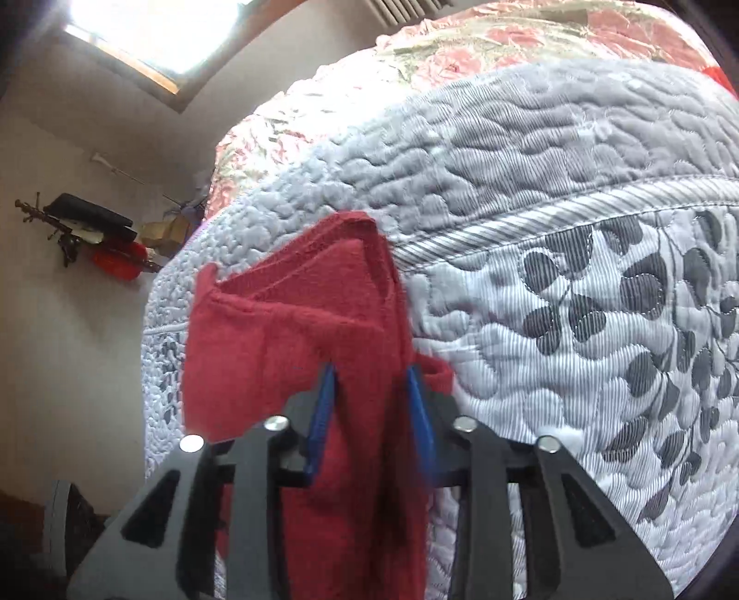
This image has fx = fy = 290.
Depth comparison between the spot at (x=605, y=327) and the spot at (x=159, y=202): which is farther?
the spot at (x=159, y=202)
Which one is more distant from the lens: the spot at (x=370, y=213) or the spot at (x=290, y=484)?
the spot at (x=370, y=213)
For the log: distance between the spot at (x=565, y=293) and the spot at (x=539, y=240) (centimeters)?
about 3.4 cm
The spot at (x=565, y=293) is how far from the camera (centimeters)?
about 12.8 cm
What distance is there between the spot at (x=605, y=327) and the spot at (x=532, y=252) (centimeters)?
about 6.0 cm
